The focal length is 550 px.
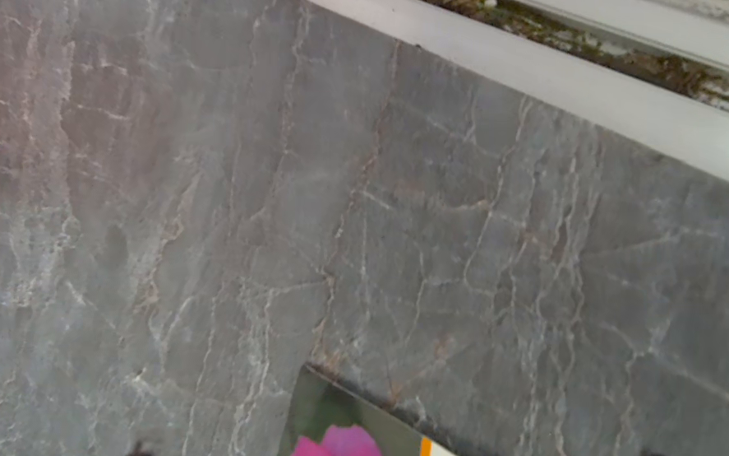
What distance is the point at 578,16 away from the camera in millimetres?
123

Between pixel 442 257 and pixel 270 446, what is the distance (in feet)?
0.25

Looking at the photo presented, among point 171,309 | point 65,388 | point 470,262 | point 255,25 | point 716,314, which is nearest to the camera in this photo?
point 716,314

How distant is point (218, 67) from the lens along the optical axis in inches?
6.75

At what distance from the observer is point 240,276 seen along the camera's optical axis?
6.74 inches

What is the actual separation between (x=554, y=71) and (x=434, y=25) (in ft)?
0.11

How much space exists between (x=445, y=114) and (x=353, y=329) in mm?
60

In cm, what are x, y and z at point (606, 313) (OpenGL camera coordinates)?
(5.5, -1.7, -12.4)

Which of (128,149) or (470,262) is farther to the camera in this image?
(128,149)

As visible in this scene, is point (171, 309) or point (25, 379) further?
point (25, 379)

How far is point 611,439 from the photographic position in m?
0.12

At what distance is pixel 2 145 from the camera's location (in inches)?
8.72

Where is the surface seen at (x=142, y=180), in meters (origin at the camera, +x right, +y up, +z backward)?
(-0.074, 0.016, -0.188)

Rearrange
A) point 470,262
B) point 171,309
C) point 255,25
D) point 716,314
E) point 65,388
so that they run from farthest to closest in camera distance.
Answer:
1. point 65,388
2. point 171,309
3. point 255,25
4. point 470,262
5. point 716,314

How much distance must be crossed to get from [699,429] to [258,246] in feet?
0.39

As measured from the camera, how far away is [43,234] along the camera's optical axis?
0.21 metres

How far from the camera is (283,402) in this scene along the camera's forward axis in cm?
16.6

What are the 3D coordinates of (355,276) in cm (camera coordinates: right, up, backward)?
(-0.2, -1.2, -15.3)

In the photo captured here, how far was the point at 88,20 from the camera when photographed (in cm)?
19.7

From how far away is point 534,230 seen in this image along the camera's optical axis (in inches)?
5.12

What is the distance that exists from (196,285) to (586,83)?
12.8cm

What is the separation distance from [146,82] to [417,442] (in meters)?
0.14

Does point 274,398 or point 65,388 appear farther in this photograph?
point 65,388
